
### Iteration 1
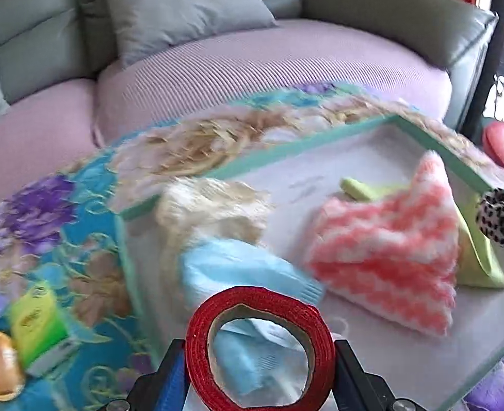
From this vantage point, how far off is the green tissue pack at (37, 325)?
0.179 m

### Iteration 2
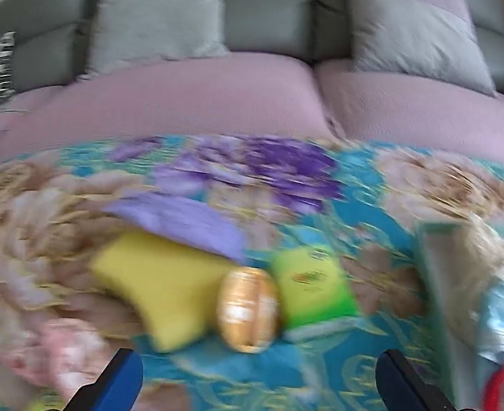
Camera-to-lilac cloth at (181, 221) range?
0.211 m
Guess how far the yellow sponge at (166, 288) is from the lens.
0.191 m
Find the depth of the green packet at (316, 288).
0.199 m

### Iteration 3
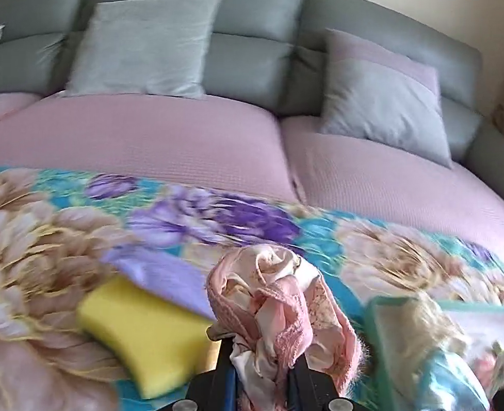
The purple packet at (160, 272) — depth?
0.222 m
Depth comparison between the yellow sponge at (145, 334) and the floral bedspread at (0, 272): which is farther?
The floral bedspread
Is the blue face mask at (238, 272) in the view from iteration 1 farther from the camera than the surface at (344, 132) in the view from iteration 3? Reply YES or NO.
NO
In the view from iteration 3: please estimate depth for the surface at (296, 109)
0.970 m
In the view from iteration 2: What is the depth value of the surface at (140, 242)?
0.221 m
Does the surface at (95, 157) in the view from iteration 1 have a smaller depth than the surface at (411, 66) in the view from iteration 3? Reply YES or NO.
YES
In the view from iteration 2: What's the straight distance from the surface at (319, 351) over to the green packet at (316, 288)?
0.042 m
